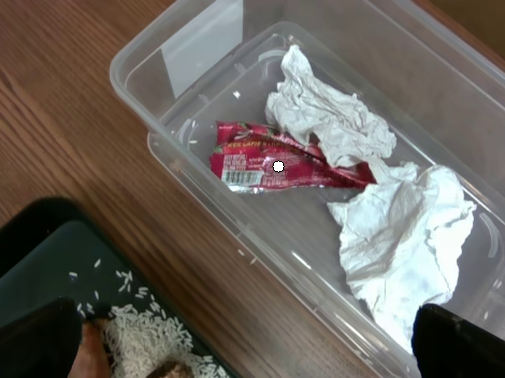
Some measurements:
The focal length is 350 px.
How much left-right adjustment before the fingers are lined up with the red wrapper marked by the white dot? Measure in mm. right 25
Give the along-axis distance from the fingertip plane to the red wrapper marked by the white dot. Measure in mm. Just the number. 192
